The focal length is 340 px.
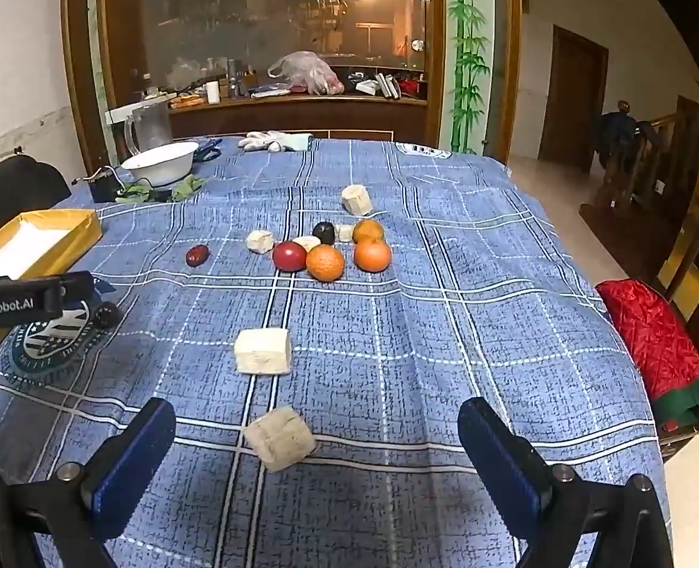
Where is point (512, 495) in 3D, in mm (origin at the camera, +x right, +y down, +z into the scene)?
(43, 51, 64)

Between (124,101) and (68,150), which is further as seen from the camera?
(68,150)

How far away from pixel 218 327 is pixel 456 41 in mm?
1176

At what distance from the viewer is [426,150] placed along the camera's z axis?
68.1 centimetres

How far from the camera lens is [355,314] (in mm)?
268

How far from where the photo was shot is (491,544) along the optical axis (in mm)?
123

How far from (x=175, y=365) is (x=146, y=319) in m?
0.07

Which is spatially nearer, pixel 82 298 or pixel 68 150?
pixel 82 298

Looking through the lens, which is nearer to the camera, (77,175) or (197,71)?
(197,71)

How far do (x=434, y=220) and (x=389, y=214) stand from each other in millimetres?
62

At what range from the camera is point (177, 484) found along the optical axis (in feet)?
0.47

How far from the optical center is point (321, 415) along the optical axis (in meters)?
0.19

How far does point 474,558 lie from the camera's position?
0.12 m

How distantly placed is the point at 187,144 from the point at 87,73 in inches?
45.49

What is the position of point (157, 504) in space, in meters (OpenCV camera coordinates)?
(-0.101, 0.119, 0.130)

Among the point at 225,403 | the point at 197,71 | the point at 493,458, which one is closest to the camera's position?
the point at 493,458

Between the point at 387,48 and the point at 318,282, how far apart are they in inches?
41.20

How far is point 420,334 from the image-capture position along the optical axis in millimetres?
250

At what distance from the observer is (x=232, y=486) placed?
14.7 centimetres

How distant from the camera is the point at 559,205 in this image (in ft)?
8.40

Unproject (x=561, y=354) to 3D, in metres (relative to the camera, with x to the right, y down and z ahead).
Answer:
(0.166, 0.050, 0.218)

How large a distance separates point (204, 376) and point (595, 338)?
0.31 meters

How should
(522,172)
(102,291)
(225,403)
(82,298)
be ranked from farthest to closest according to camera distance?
1. (522,172)
2. (102,291)
3. (225,403)
4. (82,298)
